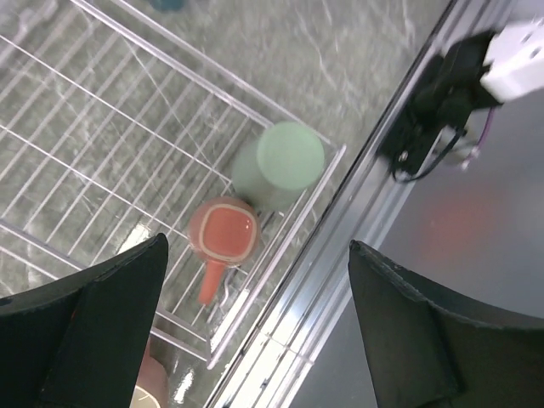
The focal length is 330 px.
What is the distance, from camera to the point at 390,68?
1.677 feet

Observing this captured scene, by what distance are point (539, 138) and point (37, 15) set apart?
30.32 inches

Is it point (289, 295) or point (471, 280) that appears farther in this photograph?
point (471, 280)

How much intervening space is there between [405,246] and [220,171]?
29.1cm

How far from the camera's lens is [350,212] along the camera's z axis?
48.0cm

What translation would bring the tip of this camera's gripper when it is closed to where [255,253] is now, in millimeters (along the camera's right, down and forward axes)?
(-15, 46, 299)

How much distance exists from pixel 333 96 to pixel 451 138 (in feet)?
0.60

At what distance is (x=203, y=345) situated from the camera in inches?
16.88

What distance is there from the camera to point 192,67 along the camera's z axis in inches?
17.82

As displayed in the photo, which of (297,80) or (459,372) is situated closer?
(459,372)

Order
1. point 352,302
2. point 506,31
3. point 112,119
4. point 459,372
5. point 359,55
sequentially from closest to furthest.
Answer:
point 459,372, point 506,31, point 112,119, point 352,302, point 359,55

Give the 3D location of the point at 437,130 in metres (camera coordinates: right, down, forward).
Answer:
(0.243, -0.110, 0.482)

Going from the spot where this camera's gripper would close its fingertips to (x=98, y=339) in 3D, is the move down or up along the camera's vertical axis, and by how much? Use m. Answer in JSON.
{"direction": "down", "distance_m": 0.019}

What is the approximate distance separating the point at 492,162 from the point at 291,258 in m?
0.37

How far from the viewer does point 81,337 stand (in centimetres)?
8.3

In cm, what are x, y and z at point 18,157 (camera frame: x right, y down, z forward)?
(-30.9, -5.9, 40.2)

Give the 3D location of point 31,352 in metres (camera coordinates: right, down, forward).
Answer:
(-0.048, 0.030, 0.066)

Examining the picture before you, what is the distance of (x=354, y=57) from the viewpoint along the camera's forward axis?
1.641 ft

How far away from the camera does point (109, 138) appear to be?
0.42m

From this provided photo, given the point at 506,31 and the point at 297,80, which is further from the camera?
the point at 297,80

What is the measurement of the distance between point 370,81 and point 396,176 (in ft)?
0.49

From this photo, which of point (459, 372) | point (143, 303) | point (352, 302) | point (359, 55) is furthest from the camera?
point (359, 55)

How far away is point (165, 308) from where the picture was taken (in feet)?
1.38

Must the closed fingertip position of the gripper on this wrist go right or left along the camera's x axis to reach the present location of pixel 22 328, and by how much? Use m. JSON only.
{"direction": "left", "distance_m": 0.042}

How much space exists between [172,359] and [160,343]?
0.081 ft

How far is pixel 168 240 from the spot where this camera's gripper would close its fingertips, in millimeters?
308

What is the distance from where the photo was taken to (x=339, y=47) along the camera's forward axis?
1.631 feet
